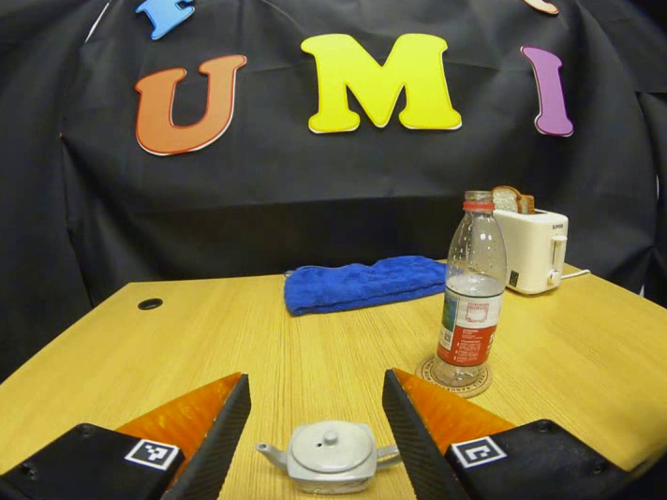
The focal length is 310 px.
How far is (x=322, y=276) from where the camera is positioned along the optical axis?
0.561 meters

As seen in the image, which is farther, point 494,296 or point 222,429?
point 494,296

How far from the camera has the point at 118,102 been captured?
0.545 meters

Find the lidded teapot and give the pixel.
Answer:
(332, 456)

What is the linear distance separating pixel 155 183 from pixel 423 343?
0.654m

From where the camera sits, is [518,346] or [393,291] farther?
[393,291]

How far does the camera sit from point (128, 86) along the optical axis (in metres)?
0.542

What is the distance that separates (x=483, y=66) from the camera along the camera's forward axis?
51.8cm

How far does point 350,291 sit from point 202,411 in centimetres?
40.6

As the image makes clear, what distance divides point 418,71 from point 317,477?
0.748 m

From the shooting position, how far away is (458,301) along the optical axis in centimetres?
24.4

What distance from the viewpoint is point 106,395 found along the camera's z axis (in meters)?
0.227

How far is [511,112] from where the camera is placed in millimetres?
542

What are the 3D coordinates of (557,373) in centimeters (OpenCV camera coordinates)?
(26.4, 15.9, 24.7)

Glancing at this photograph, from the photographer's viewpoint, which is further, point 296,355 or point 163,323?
point 163,323

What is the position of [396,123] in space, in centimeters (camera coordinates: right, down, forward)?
(13.6, -30.5, 57.4)

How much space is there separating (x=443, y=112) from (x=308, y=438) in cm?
67.3

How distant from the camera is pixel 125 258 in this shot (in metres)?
0.636
